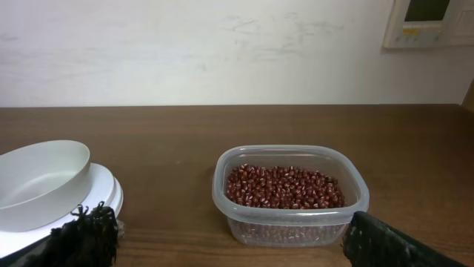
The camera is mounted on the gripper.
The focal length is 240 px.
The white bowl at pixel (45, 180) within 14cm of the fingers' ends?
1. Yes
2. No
2
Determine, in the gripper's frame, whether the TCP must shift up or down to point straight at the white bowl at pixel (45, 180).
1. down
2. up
1
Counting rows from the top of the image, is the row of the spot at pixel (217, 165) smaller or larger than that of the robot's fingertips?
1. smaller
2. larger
1
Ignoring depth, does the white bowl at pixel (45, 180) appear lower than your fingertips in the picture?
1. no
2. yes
1
